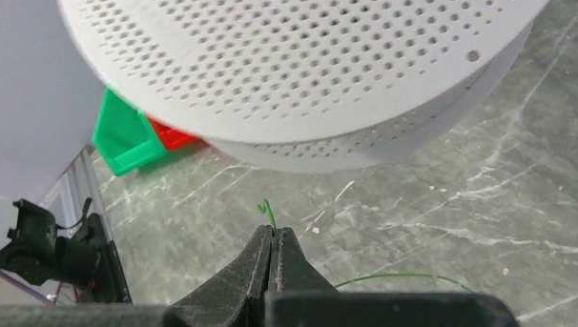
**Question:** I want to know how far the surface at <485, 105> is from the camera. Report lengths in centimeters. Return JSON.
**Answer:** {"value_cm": 37.2}

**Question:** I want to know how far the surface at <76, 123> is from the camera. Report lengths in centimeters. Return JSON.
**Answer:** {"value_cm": 79.1}

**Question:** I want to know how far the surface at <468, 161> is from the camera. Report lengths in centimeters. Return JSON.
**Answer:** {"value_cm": 35.9}

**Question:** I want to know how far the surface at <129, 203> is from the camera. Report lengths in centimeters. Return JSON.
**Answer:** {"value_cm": 64.9}

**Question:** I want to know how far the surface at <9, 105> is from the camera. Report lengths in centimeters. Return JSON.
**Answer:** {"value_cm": 72.0}

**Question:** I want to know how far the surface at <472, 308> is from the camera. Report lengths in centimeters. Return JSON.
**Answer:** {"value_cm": 3.3}

